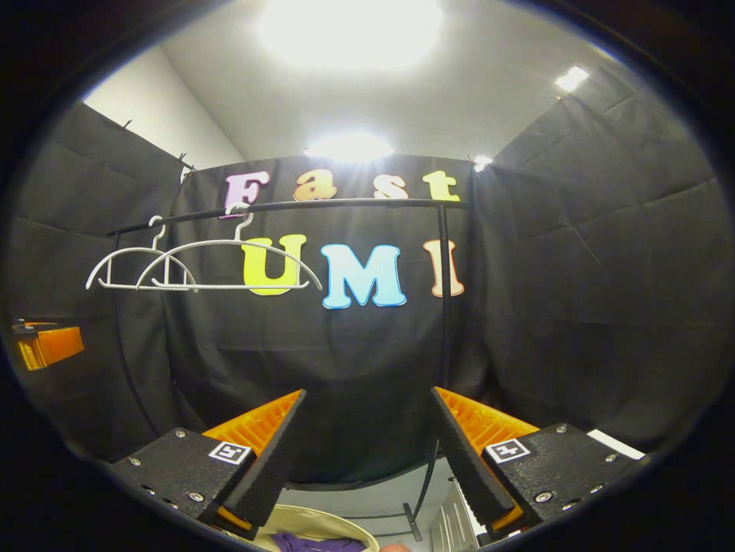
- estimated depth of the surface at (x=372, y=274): 39.5 inches
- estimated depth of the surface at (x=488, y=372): 36.4 inches
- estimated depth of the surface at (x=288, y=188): 46.1 inches
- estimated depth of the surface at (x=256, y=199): 45.1 inches
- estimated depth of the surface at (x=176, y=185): 44.7 inches
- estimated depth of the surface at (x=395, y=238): 42.3 inches
